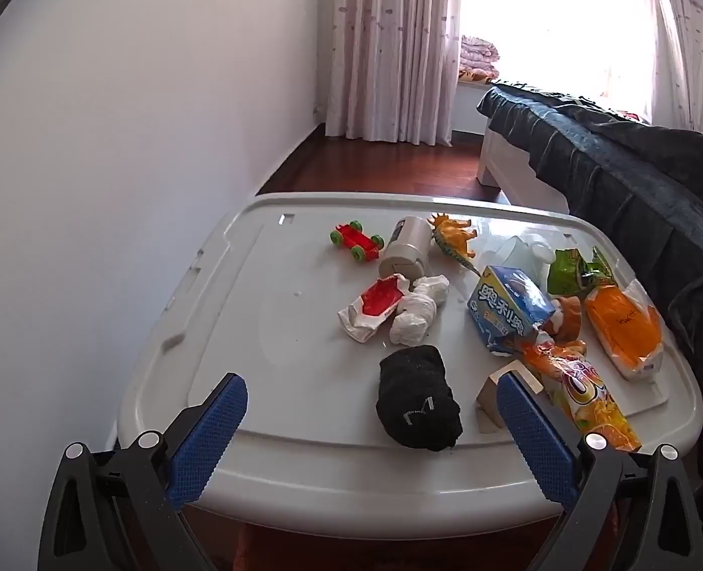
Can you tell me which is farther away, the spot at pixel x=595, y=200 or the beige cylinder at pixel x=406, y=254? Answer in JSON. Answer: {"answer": "spot at pixel x=595, y=200"}
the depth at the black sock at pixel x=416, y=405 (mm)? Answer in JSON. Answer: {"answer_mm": 178}
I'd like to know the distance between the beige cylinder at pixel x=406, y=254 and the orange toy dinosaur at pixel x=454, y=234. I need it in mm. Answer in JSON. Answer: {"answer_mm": 78}
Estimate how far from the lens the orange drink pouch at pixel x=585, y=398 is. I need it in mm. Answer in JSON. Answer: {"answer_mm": 173}
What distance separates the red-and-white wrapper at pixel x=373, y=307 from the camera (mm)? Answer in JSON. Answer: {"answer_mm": 285}
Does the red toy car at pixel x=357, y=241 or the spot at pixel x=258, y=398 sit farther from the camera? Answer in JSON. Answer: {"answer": "red toy car at pixel x=357, y=241"}
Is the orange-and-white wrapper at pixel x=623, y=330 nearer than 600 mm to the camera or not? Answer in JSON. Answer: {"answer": true}
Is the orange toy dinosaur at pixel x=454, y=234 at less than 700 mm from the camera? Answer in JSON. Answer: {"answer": true}
